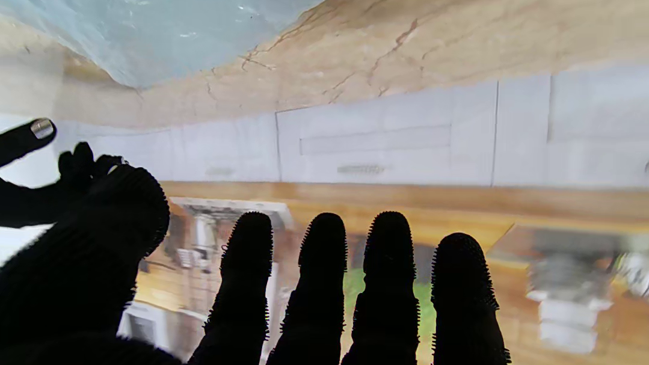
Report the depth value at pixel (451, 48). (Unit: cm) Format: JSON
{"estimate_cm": 29.9}
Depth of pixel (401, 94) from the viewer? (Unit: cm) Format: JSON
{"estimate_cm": 45.2}
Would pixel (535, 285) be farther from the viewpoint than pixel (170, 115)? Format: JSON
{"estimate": false}
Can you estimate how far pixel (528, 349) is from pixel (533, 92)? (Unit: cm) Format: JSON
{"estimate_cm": 27.6}
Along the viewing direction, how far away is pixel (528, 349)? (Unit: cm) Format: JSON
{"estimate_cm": 35.1}
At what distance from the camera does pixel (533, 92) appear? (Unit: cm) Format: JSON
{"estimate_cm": 38.4}
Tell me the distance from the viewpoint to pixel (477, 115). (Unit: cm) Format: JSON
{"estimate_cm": 41.7}
